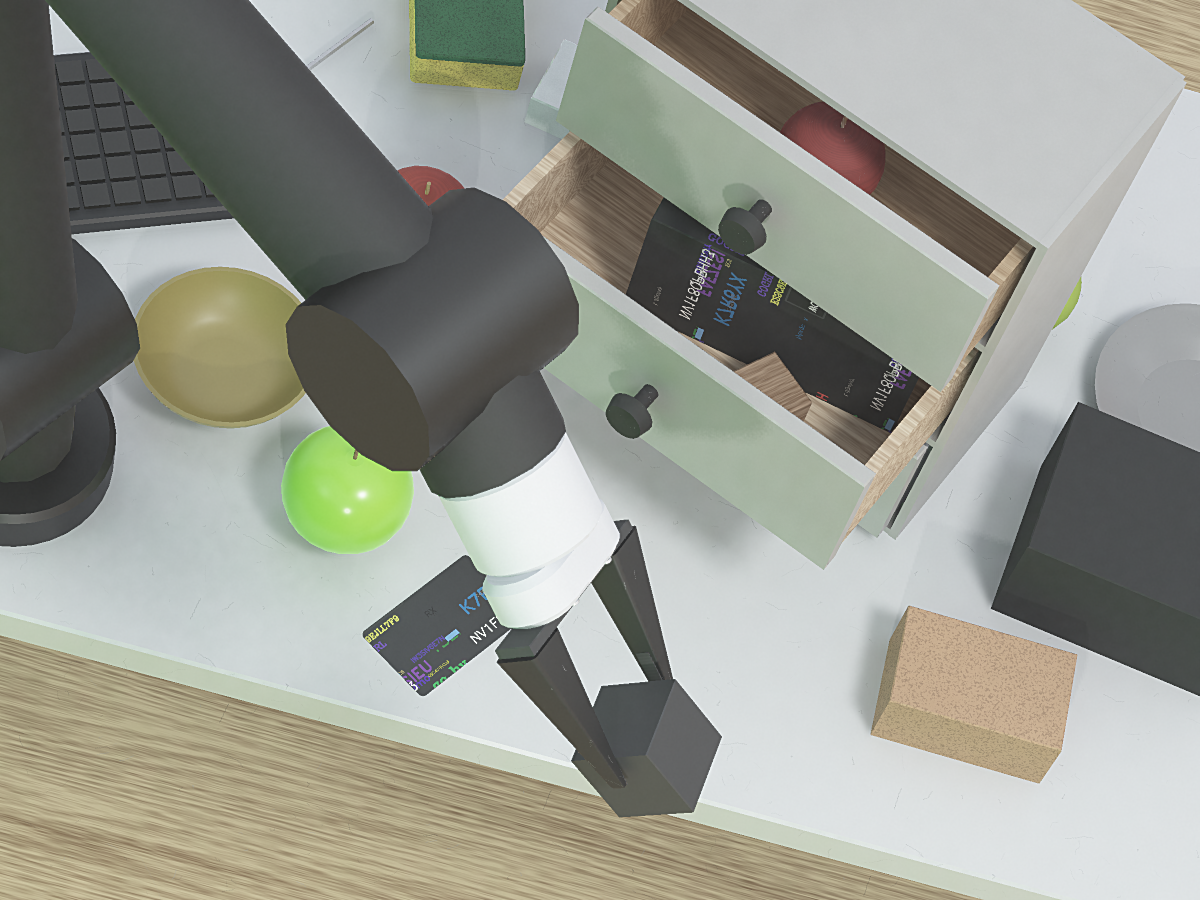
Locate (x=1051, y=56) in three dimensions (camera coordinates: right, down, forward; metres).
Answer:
(0.251, -0.219, 1.871)

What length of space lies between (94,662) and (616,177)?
42.51 inches

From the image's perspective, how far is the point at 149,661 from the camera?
194.8 cm

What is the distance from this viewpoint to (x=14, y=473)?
1.932 meters

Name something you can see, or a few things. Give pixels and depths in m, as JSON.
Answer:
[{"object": "bowl", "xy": [219, 347], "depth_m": 2.049}, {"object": "block", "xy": [653, 748], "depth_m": 1.601}]

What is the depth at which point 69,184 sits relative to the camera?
2.077 meters

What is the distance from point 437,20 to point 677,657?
1.512 feet

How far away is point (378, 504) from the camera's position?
6.385 feet

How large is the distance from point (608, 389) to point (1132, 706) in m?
0.388

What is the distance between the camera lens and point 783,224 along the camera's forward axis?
6.074ft

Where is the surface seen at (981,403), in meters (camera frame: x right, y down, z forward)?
(0.227, -0.028, 2.006)

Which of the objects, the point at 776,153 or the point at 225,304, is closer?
the point at 776,153

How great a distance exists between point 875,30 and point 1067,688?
41.3 centimetres

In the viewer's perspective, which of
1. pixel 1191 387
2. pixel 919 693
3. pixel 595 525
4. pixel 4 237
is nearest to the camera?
pixel 595 525

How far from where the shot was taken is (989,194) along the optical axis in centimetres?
181.3

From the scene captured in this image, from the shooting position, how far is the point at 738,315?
6.381ft

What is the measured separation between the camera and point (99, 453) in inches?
77.17

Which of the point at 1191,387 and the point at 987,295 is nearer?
the point at 987,295
